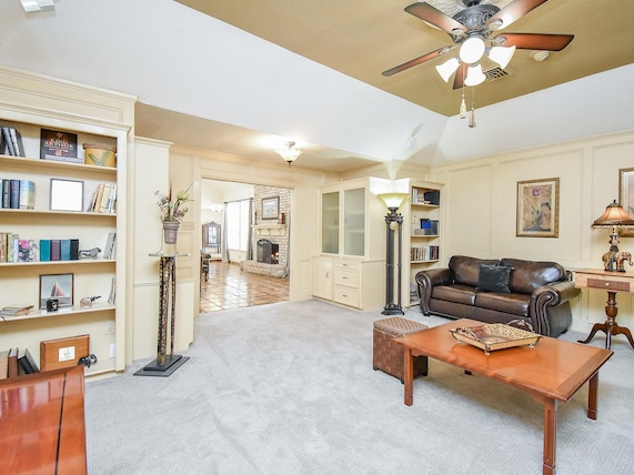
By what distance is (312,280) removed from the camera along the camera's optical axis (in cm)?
609

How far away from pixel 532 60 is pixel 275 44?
2.59 metres

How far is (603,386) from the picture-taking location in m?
2.67

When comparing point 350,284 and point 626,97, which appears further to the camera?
point 350,284

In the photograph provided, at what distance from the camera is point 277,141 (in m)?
4.35

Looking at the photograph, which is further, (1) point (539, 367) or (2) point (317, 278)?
(2) point (317, 278)

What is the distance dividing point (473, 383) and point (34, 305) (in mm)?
3693

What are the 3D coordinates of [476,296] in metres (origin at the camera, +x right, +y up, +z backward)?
(2.14, -0.80, -4.32)

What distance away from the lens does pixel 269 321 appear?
4527mm

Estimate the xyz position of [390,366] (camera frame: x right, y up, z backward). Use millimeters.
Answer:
(636, -1127, -2801)

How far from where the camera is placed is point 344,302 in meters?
5.38

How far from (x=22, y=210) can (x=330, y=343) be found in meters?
3.00

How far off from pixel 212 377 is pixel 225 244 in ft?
33.4

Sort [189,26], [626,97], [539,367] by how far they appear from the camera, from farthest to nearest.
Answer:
[626,97]
[189,26]
[539,367]

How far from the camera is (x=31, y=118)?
7.74 ft

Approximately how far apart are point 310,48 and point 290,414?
3147mm

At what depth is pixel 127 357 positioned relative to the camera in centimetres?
301

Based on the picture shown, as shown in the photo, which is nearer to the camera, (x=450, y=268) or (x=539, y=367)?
(x=539, y=367)

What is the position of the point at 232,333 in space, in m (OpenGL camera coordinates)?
(-1.05, -1.19, -3.96)

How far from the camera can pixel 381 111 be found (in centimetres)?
430

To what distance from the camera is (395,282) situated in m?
5.36

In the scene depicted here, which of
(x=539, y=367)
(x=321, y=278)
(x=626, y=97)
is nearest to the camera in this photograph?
(x=539, y=367)

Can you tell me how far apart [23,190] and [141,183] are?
86cm
